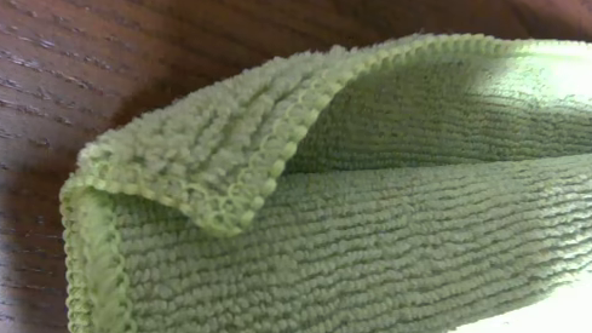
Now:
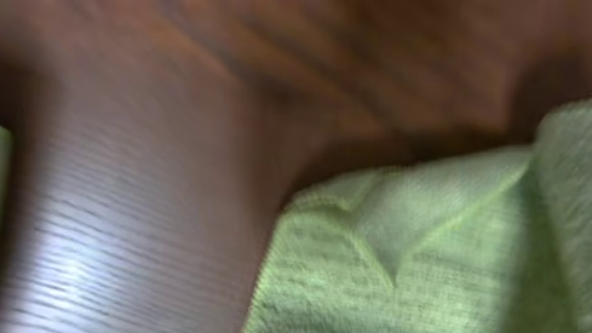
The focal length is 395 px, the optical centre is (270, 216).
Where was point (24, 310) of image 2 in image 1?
out of view
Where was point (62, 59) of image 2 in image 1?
out of view
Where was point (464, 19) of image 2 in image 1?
out of view
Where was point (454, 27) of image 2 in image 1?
out of view
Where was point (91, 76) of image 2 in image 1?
out of view
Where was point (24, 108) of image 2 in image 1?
out of view
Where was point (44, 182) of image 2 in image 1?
out of view
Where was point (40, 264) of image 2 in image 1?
out of view
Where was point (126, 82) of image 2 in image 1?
out of view
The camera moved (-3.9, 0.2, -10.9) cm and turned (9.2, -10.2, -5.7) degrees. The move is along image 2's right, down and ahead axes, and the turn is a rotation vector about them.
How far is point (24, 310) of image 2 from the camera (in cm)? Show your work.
Match in image 1: out of view, so can't triangulate
Depth by eye ≈ 17.2 cm
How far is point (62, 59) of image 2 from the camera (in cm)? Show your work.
Match in image 1: out of view, so can't triangulate
Depth by eye ≈ 15.3 cm
